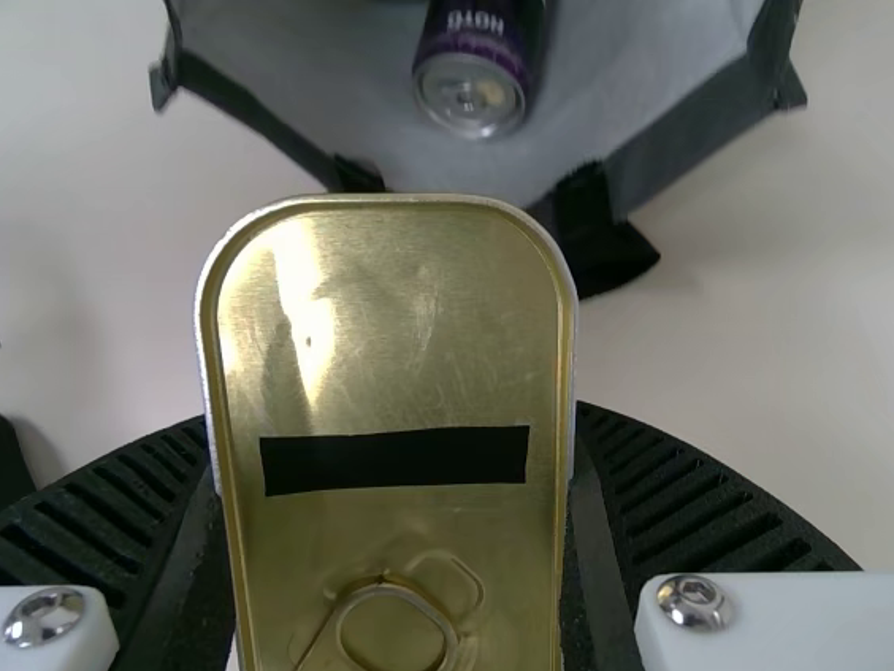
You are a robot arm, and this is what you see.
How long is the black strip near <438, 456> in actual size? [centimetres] Around 4.0 cm, longest side.
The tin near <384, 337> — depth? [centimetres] Looks like 9.2 cm.
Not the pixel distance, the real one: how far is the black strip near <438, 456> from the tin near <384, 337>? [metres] It comes to 0.020 m.
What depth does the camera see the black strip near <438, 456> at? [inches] Roughly 3.8 in.
